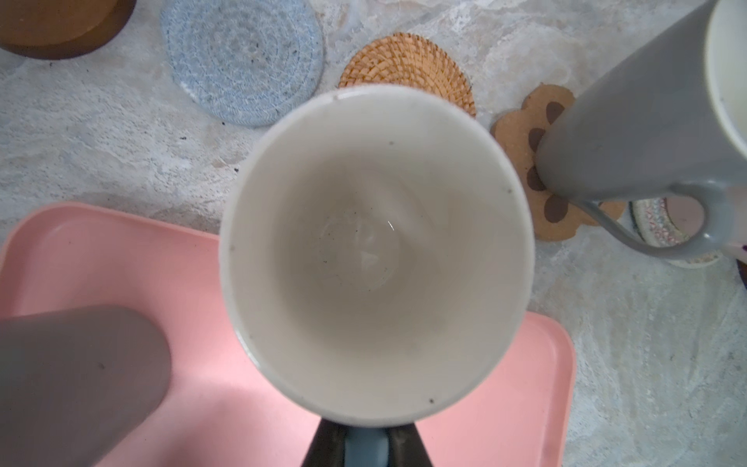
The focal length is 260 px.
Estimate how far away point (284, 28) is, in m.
0.195
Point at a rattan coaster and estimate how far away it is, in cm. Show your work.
Position in the image: (400, 59)
Edge pixels: (355, 56), (467, 81)
Span in pixels = √((467 - 355)² + (81 - 56)²) = 115 px
Real span ≈ 9.1 cm
Depth = focal length · real span / span in pixels = 260 · 9.1 / 115 = 20.6 cm
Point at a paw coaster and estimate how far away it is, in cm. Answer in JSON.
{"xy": [519, 129], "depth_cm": 21.5}
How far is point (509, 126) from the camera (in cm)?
21.4
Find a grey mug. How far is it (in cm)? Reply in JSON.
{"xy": [649, 137], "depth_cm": 12.9}
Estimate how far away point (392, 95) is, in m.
0.070
